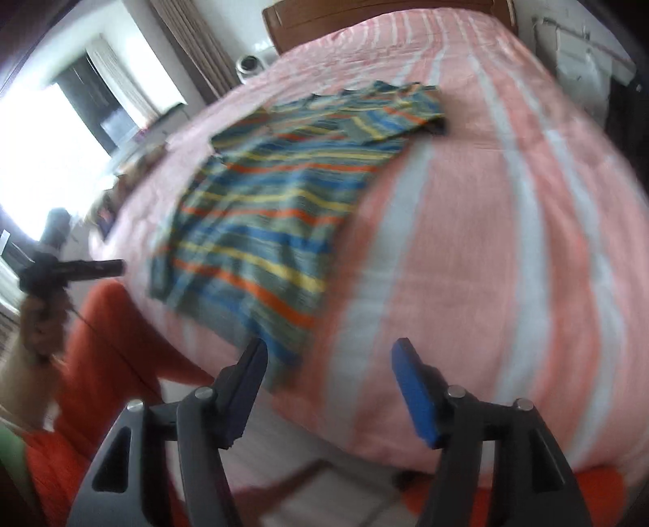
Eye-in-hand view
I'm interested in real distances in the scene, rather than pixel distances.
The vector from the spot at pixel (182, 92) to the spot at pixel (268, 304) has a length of 2613 mm.
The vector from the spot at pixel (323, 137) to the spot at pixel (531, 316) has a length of 318 mm.
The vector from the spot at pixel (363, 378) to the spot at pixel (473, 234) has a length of 131 mm.
